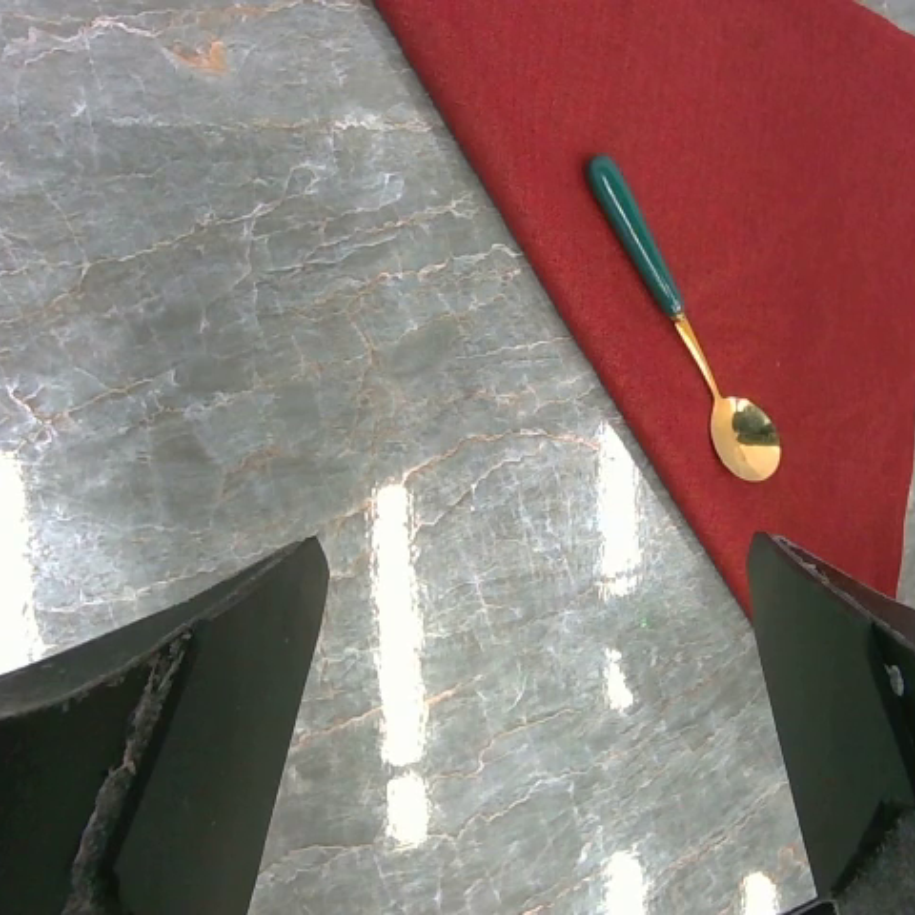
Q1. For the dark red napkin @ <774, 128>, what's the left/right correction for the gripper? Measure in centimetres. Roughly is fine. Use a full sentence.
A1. The left-right offset of the dark red napkin @ <774, 128> with respect to the end effector is 13 cm right.

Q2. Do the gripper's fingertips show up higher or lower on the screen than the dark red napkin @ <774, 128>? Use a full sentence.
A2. In the image, the gripper's fingertips appear lower than the dark red napkin @ <774, 128>.

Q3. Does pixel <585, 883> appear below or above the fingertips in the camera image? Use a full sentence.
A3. In the camera image, pixel <585, 883> is below the fingertips.

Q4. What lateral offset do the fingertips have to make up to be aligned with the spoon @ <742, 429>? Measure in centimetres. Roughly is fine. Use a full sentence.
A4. The TCP must translate sideways to align with the spoon @ <742, 429>, by 11 cm right.

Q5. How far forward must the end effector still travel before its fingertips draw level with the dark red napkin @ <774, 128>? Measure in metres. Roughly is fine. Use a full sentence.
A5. The axial distance from the jaws to the dark red napkin @ <774, 128> is 0.32 m.

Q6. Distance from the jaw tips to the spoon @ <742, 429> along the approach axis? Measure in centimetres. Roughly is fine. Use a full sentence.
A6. The forward distance from the fingertips along the gripper's axis to the spoon @ <742, 429> is 18 cm.

